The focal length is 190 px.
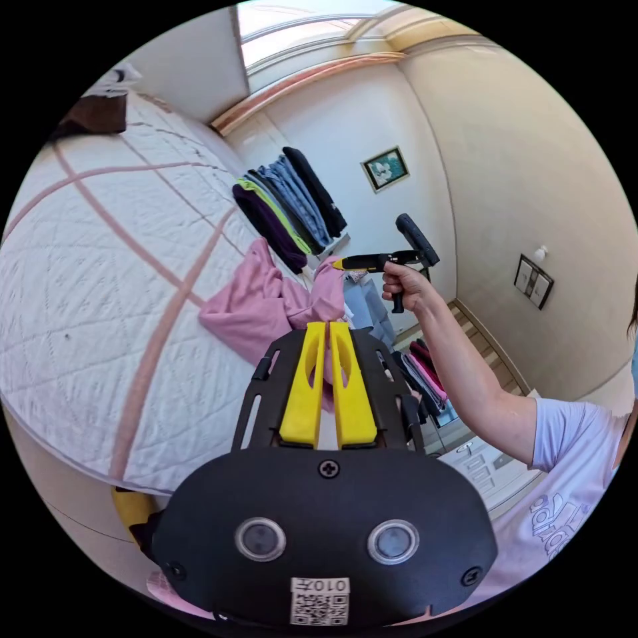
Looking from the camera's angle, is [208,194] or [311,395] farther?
[208,194]

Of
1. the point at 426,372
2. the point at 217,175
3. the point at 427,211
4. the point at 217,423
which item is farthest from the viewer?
the point at 427,211

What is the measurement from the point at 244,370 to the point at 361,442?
15.7cm

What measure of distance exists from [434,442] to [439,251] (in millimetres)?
3314

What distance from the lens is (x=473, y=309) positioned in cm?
306.5

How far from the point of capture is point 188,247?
0.187 meters

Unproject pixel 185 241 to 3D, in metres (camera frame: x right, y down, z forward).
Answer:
(-0.165, -0.097, 0.186)

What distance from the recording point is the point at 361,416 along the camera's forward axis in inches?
2.60

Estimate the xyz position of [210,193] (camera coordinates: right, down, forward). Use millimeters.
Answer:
(-257, -299, 343)

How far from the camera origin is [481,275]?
2.352 meters

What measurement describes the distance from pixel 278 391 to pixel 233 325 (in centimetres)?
12.7

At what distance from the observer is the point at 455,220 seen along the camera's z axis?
227.4 cm

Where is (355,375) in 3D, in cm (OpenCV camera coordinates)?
(1.7, 2.6, 8.4)

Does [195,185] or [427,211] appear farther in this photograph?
[427,211]

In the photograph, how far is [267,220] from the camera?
54.8 cm

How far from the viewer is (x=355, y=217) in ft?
6.926

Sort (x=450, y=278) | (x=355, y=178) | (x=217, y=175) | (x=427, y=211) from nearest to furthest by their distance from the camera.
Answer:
(x=217, y=175) < (x=355, y=178) < (x=427, y=211) < (x=450, y=278)

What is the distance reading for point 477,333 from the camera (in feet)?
9.777

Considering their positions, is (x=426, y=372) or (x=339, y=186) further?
(x=339, y=186)

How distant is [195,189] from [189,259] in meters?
0.255

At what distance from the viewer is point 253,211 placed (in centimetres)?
52.2

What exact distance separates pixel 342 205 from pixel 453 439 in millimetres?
4053

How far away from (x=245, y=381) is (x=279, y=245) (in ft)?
1.749
